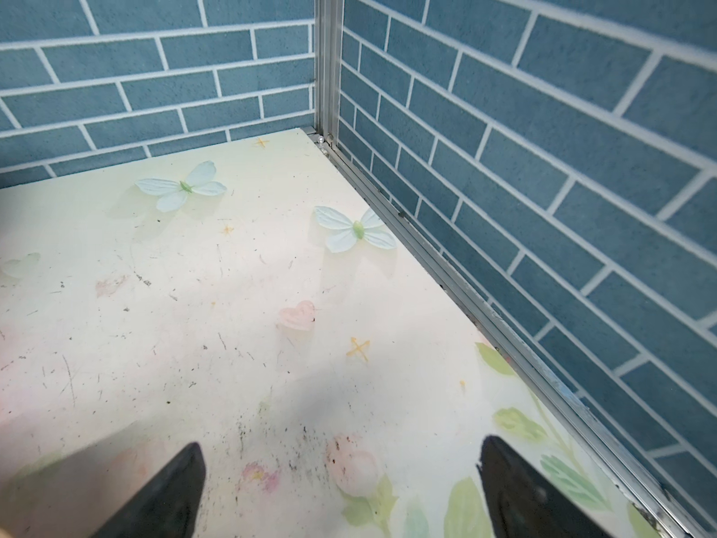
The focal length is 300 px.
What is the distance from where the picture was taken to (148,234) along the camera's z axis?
0.34 m

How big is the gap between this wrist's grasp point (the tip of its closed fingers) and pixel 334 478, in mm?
154

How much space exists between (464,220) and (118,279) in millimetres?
394

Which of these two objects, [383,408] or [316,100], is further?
[316,100]

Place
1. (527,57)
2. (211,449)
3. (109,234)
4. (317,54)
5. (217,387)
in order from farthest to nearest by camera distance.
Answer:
(317,54)
(109,234)
(527,57)
(217,387)
(211,449)

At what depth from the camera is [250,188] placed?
0.42m

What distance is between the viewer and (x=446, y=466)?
232 mm

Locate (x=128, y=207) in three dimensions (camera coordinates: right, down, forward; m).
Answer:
(-0.291, -0.072, 0.366)

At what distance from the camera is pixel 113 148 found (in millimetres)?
427

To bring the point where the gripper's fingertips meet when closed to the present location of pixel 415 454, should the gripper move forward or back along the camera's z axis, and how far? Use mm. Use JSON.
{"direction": "forward", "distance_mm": 142}

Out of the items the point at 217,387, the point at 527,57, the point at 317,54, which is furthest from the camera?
the point at 317,54

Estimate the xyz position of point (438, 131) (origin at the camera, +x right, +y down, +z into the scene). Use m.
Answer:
(0.094, -0.152, 0.375)

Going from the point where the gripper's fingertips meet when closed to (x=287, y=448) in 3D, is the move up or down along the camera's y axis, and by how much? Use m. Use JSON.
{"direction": "down", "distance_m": 0.075}

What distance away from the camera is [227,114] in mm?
489

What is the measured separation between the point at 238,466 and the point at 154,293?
7.19 inches

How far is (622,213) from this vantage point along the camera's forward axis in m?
0.25

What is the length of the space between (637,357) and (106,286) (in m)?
0.49

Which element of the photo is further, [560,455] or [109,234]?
[109,234]

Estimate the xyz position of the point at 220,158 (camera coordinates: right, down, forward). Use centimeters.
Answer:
(-21.2, -15.6, 45.3)

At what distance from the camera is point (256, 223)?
373mm

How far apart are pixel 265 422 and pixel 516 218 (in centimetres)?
29.9

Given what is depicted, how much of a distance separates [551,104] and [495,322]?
211 millimetres

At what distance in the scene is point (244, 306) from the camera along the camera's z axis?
0.973 feet

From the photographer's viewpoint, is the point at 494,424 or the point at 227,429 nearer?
the point at 227,429

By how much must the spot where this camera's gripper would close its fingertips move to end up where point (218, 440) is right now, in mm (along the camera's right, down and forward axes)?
(-100, 69, 128)

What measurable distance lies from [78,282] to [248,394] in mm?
217

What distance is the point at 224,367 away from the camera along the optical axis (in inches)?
10.05
